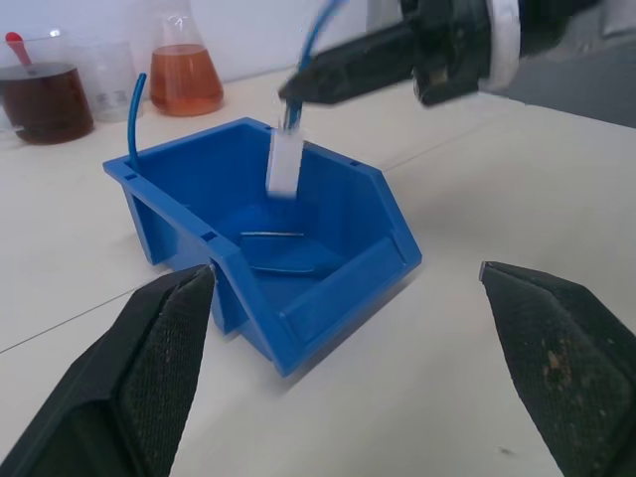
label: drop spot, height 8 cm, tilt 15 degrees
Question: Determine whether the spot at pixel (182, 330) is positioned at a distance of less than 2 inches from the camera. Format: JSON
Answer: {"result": false}

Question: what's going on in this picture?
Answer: a dark robotic gripper holds a blue cable with a white end over a blue bin on a pale tabletop, with containers of dark and orange liquid in the back.

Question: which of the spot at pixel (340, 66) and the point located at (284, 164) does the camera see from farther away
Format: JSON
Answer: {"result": "point located at (284, 164)"}

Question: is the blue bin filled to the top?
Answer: no, it's mostly empty

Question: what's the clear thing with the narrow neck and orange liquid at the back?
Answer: it's a conical flask.

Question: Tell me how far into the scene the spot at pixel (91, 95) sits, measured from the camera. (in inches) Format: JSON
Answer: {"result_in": 21.4}

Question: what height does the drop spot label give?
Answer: 8 cm

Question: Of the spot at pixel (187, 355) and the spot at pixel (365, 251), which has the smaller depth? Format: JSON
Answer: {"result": "spot at pixel (187, 355)"}

